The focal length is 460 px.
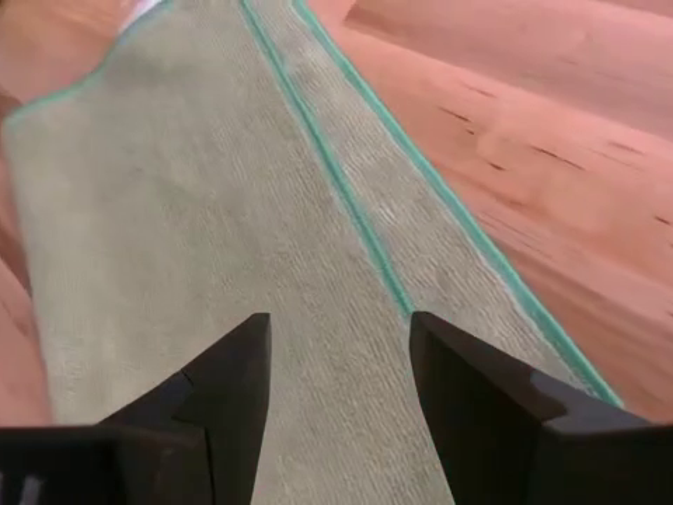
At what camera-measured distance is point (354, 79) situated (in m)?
0.225

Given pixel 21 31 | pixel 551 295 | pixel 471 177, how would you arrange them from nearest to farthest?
1. pixel 551 295
2. pixel 471 177
3. pixel 21 31

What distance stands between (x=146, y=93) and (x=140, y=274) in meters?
0.118

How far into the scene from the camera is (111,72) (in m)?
0.296

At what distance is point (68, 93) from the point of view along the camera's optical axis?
0.308 meters

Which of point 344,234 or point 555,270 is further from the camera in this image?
point 344,234

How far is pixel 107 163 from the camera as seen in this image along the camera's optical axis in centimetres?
27.3

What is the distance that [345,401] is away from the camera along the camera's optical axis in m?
0.184

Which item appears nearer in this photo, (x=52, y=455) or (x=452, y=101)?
(x=52, y=455)

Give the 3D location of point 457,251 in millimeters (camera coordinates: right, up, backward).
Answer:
(47, 0, -185)

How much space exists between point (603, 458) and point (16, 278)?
12.78 inches

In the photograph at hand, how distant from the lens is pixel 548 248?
0.570ft

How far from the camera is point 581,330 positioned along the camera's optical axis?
0.163 m

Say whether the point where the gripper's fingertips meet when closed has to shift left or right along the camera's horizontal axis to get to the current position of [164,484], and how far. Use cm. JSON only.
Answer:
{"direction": "left", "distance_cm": 2.0}

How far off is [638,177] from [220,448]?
0.564 ft

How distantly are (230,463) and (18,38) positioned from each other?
1.406 ft

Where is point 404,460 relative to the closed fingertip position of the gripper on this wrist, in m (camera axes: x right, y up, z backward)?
(0.022, -0.058, -0.061)

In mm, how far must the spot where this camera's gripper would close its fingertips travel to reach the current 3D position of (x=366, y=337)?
81

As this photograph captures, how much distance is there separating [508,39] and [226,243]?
15.7 cm

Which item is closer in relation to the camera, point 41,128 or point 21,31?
point 41,128

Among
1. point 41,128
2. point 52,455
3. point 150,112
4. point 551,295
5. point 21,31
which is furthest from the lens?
point 21,31

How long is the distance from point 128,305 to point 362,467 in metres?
0.147

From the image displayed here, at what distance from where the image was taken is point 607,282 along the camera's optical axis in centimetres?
16.4

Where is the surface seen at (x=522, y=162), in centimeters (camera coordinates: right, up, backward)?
(7.3, 3.6, -18.6)

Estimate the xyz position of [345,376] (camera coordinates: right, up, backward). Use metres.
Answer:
(0.003, -0.051, -0.187)

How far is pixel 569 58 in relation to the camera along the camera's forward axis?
0.190 metres

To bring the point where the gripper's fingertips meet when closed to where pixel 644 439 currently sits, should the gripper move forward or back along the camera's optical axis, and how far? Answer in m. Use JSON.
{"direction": "back", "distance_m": 0.065}
